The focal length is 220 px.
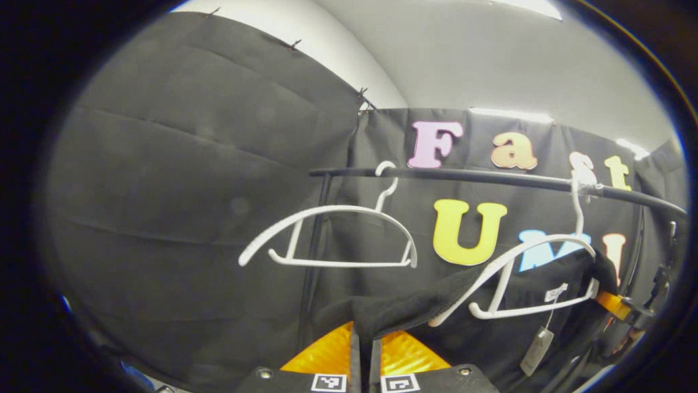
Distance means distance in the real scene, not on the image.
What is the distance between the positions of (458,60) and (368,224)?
6.453ft

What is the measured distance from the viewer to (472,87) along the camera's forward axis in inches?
68.20

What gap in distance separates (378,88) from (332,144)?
1.091 metres

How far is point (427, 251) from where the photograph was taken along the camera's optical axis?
87.0cm

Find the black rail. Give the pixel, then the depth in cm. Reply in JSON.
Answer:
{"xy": [506, 180], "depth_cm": 22.9}

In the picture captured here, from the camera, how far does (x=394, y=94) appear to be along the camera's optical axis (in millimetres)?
2030

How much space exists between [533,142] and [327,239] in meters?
1.218

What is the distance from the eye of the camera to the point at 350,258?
1.044 metres

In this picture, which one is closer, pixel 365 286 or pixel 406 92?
pixel 365 286

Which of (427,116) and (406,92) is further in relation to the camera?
(406,92)

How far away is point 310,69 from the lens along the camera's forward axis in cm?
99.8

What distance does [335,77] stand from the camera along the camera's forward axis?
1.150 m

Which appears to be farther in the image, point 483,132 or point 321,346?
point 483,132

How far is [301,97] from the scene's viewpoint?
97.7 cm

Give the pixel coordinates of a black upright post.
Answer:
[312, 250]

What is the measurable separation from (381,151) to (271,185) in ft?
2.093

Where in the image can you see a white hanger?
(503, 287)

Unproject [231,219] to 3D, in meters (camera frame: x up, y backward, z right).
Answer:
(-0.090, -0.749, -0.461)

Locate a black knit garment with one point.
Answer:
(405, 307)

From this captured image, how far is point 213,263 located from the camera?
685 mm

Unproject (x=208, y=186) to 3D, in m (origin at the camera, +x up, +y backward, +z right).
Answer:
(0.055, -0.675, -0.520)
